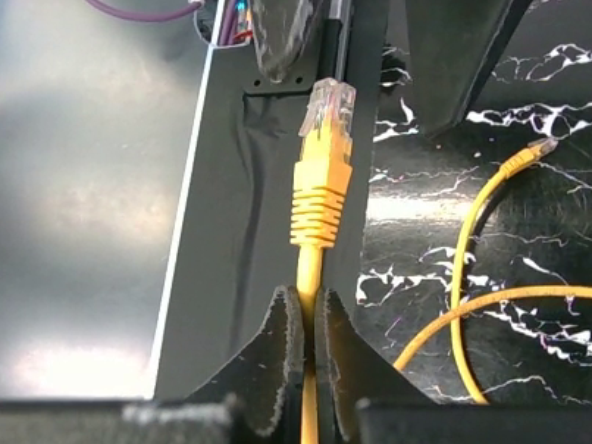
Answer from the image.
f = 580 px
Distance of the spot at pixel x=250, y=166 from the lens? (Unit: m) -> Around 0.496m
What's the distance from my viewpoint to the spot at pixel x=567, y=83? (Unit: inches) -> Around 16.2in
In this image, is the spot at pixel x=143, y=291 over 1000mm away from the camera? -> No
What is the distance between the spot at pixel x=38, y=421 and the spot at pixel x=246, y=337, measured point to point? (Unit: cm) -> Around 43.1cm
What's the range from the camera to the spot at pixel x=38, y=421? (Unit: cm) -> Around 3.4cm
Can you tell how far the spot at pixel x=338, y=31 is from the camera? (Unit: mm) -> Around 494mm
